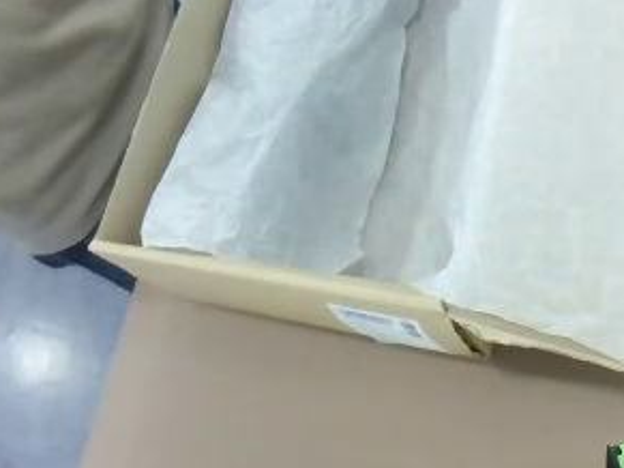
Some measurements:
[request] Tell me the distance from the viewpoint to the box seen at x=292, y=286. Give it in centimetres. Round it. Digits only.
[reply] 38
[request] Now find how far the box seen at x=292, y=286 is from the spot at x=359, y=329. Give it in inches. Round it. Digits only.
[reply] 3
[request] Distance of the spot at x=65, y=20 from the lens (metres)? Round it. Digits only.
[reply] 0.61
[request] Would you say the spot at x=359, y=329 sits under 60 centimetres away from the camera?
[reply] Yes.
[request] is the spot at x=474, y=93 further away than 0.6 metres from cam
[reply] No.
